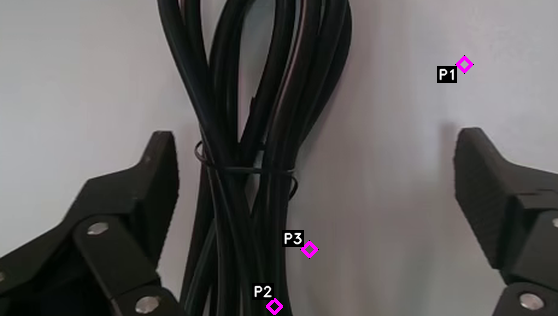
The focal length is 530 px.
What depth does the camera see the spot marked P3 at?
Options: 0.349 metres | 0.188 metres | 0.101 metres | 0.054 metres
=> 0.188 metres
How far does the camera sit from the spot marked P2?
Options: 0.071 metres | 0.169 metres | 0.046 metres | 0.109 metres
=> 0.169 metres
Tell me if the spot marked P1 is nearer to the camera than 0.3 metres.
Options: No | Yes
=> Yes
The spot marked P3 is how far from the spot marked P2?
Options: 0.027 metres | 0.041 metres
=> 0.027 metres
